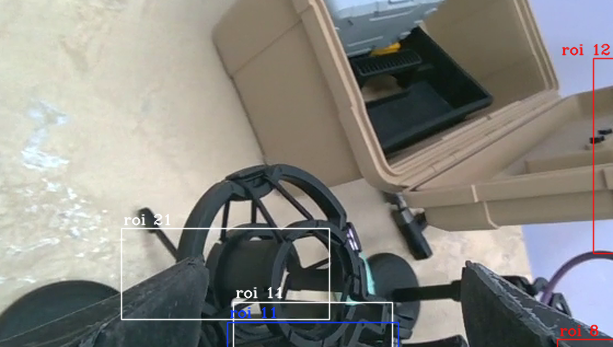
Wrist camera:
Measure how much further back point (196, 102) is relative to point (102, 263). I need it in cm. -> 9
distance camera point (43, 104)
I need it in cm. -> 41
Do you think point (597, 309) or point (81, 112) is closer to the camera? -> point (81, 112)
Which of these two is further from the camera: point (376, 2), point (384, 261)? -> point (384, 261)
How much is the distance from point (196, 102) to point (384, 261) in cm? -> 29
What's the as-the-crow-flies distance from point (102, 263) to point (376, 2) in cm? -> 35
